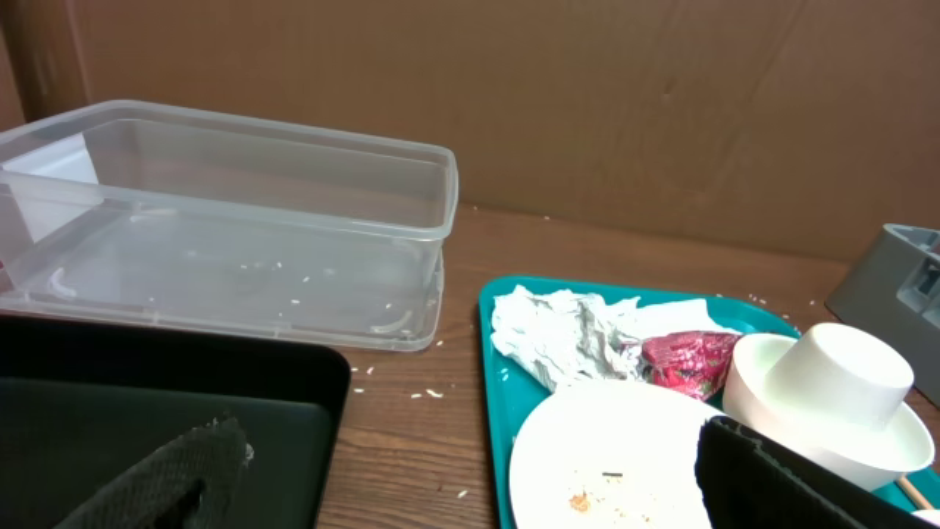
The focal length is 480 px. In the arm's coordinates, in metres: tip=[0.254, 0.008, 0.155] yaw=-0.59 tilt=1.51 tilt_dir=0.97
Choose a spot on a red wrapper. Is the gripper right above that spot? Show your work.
Red wrapper: at (686, 357)
Spot straight below the gripper: below the picture
Gap right in the picture ≈ 0.183 m
Gap up in the picture ≈ 0.203 m
Picture right, in the arm's axes = (cos(yaw), sin(yaw)) = (cos(-0.59), sin(-0.59)) = (0.831, -0.556)
Picture up, in the arm's axes = (-sin(yaw), cos(yaw)) = (0.556, 0.831)
Move = gap right × picture right + gap up × picture up = 0.183 × (0.831, -0.556) + 0.203 × (0.556, 0.831) = (0.265, 0.067) m
New position = tip + move = (0.254, 0.008) + (0.265, 0.067) = (0.519, 0.075) m
Distance to move = √(0.265² + 0.067²) = 0.273 m
Lined up (within 0.02 m)? 0.273 ≥ 0.02, so no
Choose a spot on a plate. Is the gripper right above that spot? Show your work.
Plate: at (605, 450)
Spot straight below the gripper: below the picture
Gap right in the picture ≈ 0.110 m
Gap up in the picture ≈ 0.132 m
Picture right, in the arm's axes = (cos(yaw), sin(yaw)) = (cos(-0.59), sin(-0.59)) = (0.831, -0.556)
Picture up, in the arm's axes = (-sin(yaw), cos(yaw)) = (0.556, 0.831)
Move = gap right × picture right + gap up × picture up = 0.110 × (0.831, -0.556) + 0.132 × (0.556, 0.831) = (0.165, 0.049) m
New position = tip + move = (0.254, 0.008) + (0.165, 0.049) = (0.419, 0.057) m
Distance to move = √(0.165² + 0.049²) = 0.172 m
Lined up (within 0.02 m)? 0.172 ≥ 0.02, so no
